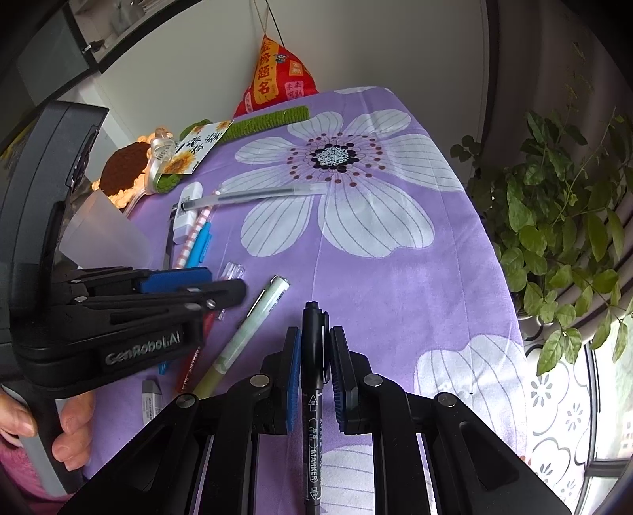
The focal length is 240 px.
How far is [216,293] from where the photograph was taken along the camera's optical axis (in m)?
0.138

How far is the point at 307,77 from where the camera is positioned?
0.351 metres

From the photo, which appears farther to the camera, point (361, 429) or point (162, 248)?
point (162, 248)

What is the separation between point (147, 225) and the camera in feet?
0.860

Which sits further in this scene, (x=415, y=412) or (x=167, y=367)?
(x=167, y=367)

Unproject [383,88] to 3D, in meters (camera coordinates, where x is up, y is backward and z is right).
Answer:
(0.298, -0.306, 0.114)

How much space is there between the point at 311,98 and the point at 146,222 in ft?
1.043

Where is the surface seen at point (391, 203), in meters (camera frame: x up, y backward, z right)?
(0.053, -0.179, 0.060)

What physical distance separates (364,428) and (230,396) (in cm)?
4.5

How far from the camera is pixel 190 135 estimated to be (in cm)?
30.3

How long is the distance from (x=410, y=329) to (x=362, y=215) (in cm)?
9.2

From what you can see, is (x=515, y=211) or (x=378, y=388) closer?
(x=378, y=388)

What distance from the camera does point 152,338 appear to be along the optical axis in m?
0.074

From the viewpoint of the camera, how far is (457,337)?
118mm

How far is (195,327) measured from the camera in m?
0.091

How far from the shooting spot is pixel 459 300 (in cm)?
12.8
